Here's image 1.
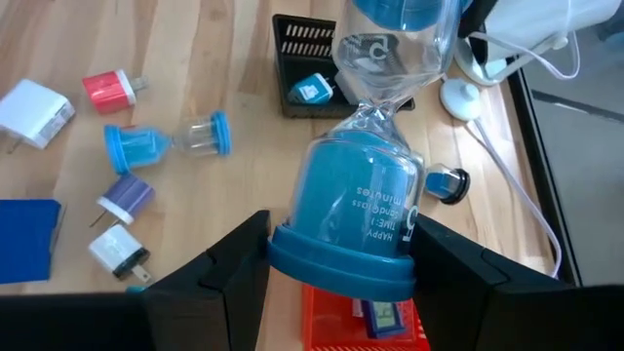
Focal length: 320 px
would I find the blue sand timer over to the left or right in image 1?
left
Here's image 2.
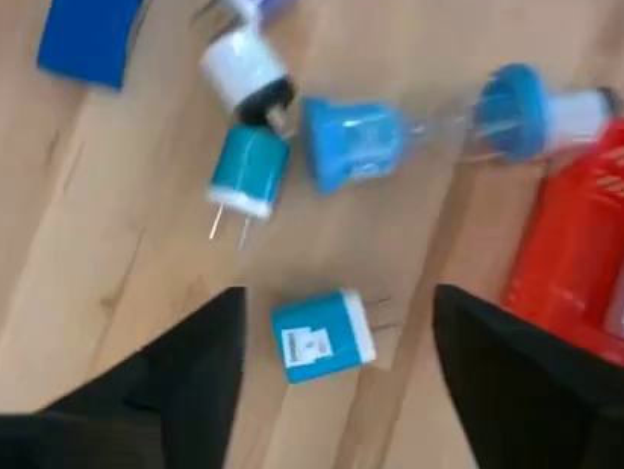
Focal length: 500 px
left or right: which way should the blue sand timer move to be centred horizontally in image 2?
left
